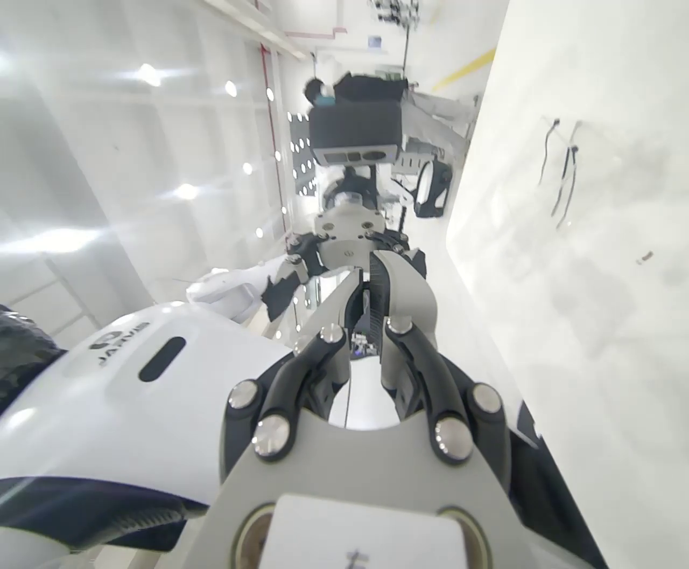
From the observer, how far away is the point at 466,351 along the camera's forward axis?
2077 mm

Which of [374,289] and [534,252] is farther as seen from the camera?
[534,252]

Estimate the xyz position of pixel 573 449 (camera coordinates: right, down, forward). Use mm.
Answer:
(188, 165, 216)

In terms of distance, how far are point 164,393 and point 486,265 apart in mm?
510

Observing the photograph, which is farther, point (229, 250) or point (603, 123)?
point (229, 250)

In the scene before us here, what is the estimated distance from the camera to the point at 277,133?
630.0 centimetres

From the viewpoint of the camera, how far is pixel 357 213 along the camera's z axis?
0.819 ft

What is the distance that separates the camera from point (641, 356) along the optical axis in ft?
0.56

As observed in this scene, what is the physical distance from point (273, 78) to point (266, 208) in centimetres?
317.1

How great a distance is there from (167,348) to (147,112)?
5.32 meters

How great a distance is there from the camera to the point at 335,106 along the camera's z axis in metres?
0.16

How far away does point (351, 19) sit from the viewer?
16.658 feet

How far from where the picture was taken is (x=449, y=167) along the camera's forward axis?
2783 mm

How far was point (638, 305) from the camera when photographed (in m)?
0.18

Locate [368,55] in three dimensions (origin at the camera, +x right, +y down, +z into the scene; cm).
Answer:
(8.0, -477.1, 541.9)

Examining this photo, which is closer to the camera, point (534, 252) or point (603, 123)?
point (603, 123)

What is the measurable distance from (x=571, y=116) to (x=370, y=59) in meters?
6.90
